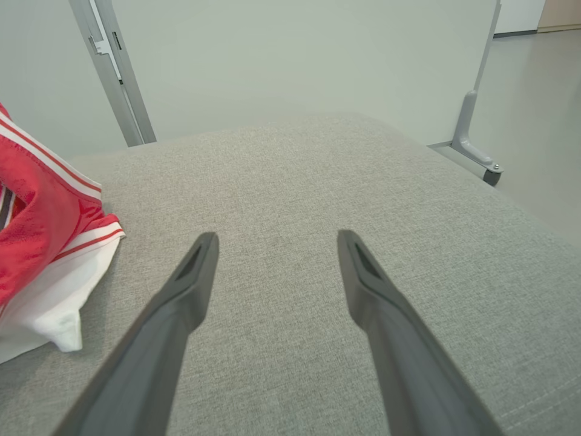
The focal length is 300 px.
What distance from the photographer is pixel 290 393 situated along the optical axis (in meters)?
0.176

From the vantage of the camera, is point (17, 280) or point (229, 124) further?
point (229, 124)

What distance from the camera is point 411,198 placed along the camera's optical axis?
309 millimetres

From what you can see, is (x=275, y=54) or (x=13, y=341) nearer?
(x=13, y=341)

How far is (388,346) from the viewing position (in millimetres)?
71

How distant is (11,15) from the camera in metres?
0.517

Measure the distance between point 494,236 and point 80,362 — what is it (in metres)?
0.337

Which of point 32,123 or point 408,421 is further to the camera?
point 32,123

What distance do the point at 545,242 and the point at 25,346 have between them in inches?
16.44

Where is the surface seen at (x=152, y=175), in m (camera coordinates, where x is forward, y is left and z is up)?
(0.353, 0.170, 0.053)

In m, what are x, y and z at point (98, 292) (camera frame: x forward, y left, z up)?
(0.217, 0.149, -0.058)

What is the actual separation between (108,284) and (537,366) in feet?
0.992

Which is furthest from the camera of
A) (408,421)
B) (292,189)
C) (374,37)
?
(374,37)

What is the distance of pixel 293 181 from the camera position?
332 millimetres

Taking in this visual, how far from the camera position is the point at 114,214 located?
291 millimetres

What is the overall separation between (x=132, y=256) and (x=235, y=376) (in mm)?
137

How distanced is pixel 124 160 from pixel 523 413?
1.539 feet

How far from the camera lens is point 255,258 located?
246mm

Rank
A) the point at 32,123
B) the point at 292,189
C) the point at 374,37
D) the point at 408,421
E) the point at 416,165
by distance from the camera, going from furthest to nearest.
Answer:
1. the point at 374,37
2. the point at 32,123
3. the point at 416,165
4. the point at 292,189
5. the point at 408,421

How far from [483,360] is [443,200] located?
16.1 centimetres

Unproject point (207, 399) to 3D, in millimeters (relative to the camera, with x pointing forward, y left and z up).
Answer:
(172, 49, -108)

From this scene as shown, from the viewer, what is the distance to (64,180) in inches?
8.67

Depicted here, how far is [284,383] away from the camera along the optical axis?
18.0cm
